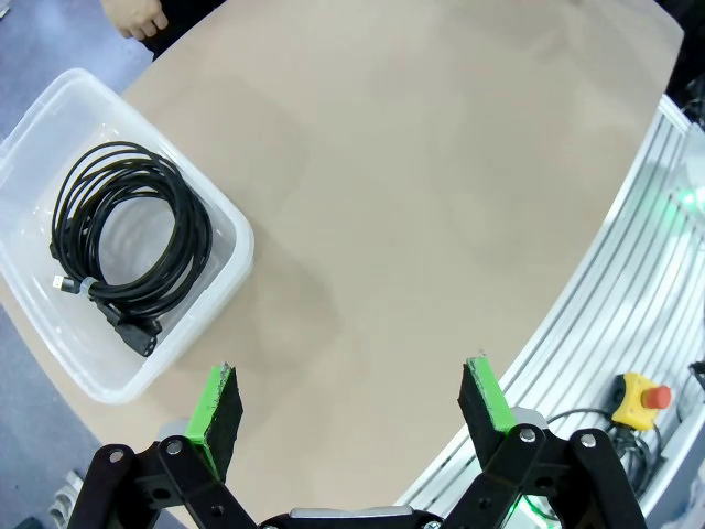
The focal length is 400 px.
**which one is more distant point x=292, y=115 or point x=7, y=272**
Point x=292, y=115.

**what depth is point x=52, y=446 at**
Approximately 47.0 in.

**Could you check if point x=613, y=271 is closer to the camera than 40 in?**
Yep.

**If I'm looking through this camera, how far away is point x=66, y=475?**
Approximately 46.3 in.

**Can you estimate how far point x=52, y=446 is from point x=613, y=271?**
Approximately 76.0 in.

